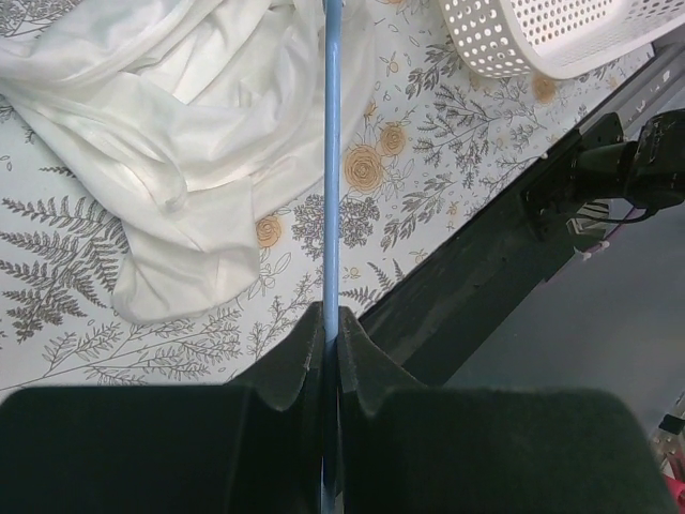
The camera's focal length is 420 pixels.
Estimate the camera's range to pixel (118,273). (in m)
0.288 m from the camera.
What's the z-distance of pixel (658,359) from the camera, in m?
0.645 m or so.
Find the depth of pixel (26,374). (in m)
Looks like 0.268 m.
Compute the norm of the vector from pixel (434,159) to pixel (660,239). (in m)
approx 0.450 m
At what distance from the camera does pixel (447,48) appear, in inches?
Around 15.9 in.
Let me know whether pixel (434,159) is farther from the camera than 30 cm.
yes
